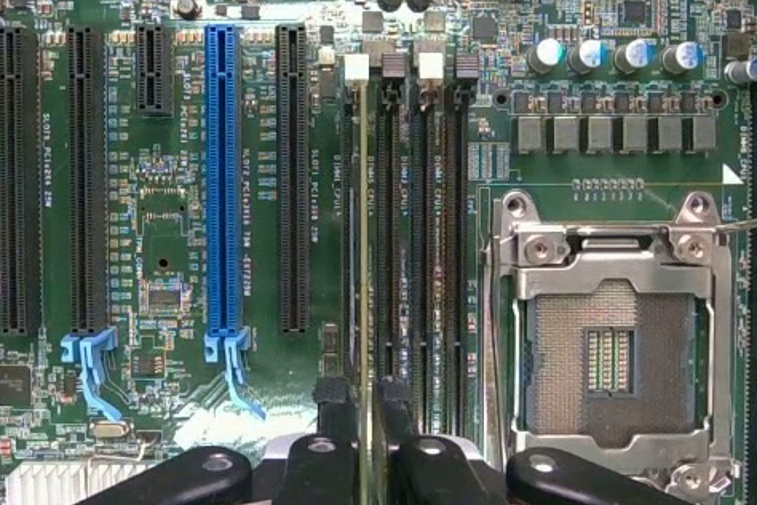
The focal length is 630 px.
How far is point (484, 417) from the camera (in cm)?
19.0
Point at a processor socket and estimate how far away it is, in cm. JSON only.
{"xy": [614, 312], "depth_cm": 18.8}
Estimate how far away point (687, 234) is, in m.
0.19
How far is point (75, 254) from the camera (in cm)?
18.8
